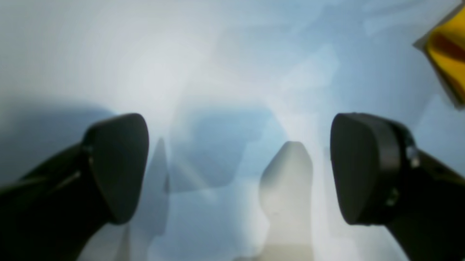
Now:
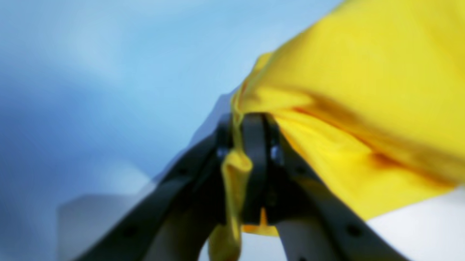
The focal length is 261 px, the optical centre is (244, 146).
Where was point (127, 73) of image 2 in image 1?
out of view
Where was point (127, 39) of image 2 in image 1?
out of view
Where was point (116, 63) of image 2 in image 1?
out of view
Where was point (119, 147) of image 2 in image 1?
out of view
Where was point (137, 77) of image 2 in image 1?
out of view
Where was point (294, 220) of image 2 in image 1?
on the gripper
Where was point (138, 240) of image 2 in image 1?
on the gripper
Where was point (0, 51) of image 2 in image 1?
out of view
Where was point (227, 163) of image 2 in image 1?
moved
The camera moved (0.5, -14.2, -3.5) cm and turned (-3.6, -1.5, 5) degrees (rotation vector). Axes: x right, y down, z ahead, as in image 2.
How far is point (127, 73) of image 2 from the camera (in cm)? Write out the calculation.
In image 1: out of view, so can't triangulate
Estimated depth ≈ 17.0 cm
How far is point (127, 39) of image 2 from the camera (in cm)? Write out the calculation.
In image 1: out of view, so can't triangulate
Estimated depth ≈ 17.0 cm
